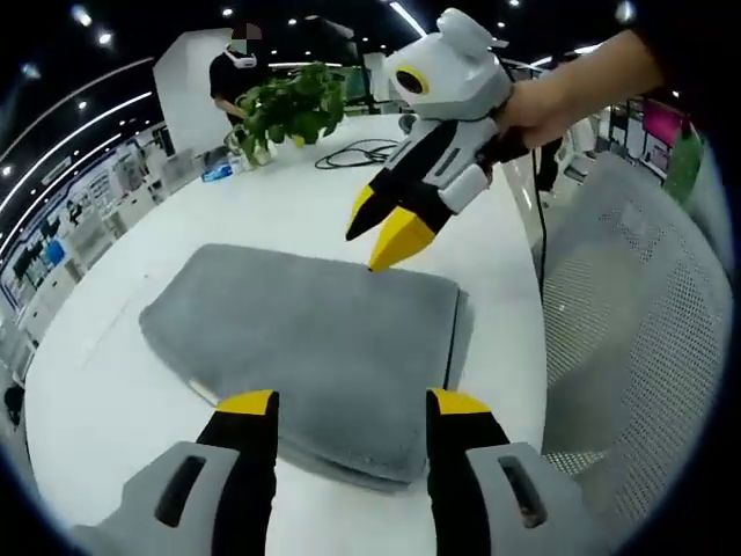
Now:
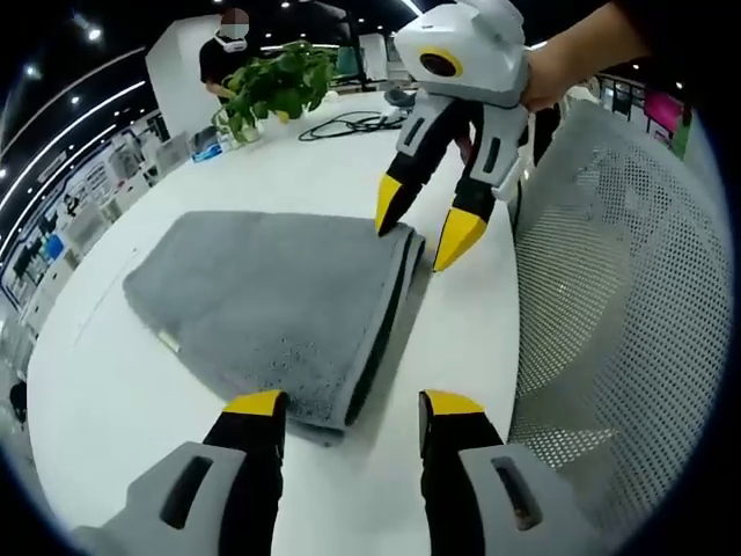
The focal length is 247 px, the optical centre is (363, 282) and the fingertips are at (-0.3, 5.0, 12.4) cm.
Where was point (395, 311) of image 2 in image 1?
[449, 368]
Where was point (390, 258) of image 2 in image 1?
[437, 317]
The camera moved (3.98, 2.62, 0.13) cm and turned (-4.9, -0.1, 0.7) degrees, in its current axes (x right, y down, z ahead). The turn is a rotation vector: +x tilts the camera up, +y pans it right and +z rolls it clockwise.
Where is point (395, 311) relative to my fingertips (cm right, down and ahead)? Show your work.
Match in image 1: (449, 368)
Lens distortion: too large to triangulate
Depth by eye ≈ 16.4 cm
Right of the camera = (x - centre x) · depth / focal length = (395 - 363) · 16.4 / 247 = 2.1 cm
Down from the camera = (y - centre y) · depth / focal length = (311 - 282) · 16.4 / 247 = 1.9 cm
From the fingertips = (right, down, depth) - fingertips = (2.1, 1.9, 16.4) - (-0.3, 5.0, 12.4) = (2.4, -3.1, 4.0) cm
Is that point where the fingertips would close? no
